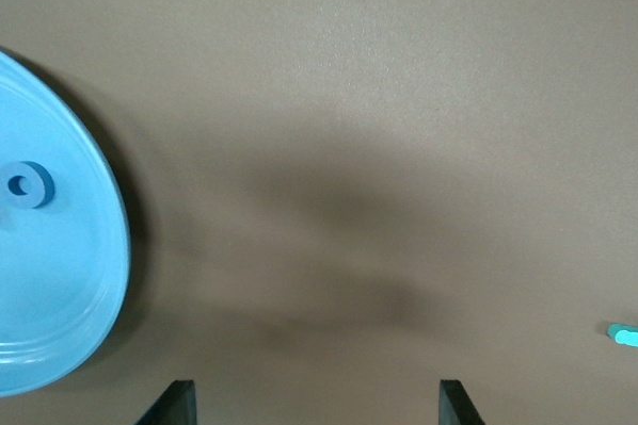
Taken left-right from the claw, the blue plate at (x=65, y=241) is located 14.4 cm left.
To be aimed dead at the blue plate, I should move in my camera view up.
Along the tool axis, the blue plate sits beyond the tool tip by 6.7 cm.
